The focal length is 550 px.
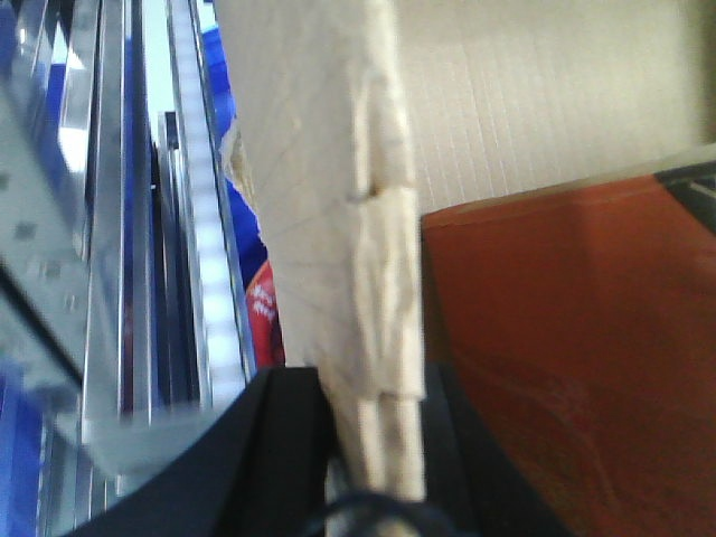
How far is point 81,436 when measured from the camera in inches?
12.59

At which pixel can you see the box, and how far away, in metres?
[335, 225], 0.086 metres

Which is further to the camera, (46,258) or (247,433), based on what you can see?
(46,258)

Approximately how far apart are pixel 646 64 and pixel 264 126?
0.261 m

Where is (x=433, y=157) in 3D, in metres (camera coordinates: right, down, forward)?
(0.046, -0.045, 0.286)

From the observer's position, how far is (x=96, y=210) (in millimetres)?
395

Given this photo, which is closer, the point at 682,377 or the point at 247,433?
the point at 247,433

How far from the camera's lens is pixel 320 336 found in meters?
0.102

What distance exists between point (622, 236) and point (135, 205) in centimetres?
35.6

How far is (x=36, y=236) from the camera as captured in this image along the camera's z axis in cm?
33.0

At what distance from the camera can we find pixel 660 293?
138 millimetres

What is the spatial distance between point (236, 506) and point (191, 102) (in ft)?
1.768

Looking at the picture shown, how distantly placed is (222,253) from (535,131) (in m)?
0.253

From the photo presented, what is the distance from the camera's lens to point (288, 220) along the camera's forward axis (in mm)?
130

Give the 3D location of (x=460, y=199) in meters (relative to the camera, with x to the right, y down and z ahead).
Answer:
(0.060, -0.023, 0.287)

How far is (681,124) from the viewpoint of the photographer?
1.033 ft

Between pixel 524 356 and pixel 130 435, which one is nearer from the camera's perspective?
pixel 524 356

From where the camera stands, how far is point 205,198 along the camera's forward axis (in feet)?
1.542
